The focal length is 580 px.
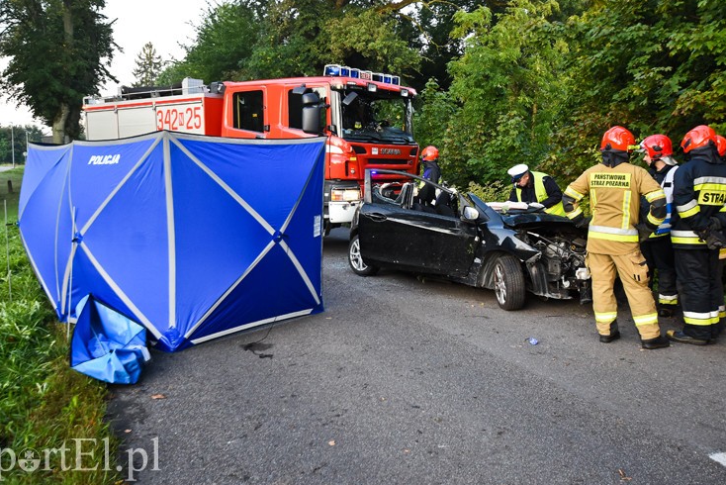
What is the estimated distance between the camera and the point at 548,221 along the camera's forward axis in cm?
645

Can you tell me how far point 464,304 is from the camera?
682 cm

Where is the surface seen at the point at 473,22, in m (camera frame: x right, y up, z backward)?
(2.70, 5.38, -14.22)

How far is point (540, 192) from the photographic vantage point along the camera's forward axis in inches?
280

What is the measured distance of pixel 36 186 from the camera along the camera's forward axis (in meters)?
7.37

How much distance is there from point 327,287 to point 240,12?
26.6 metres

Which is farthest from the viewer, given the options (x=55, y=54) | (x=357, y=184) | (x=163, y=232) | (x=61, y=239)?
(x=55, y=54)

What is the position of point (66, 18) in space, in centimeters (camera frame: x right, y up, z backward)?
(-1428, 1080, -2806)

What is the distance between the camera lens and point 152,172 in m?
5.16

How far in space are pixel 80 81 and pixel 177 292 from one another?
2691cm

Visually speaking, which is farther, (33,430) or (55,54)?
(55,54)

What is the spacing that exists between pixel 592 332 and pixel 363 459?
3.24 metres

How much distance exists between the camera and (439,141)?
1465 centimetres

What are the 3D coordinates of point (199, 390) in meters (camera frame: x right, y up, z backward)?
(-1.23, -1.11, -4.43)

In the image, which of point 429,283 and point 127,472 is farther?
point 429,283

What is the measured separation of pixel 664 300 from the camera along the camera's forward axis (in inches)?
243

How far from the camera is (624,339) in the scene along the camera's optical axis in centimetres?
542

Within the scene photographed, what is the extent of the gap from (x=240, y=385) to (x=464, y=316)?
2734mm

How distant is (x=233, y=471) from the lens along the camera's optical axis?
326 centimetres

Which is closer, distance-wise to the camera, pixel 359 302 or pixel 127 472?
pixel 127 472

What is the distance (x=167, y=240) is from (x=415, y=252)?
3.22 metres

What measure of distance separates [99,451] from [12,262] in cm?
690

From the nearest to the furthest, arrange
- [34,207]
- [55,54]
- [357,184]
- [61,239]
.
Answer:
[61,239] < [34,207] < [357,184] < [55,54]
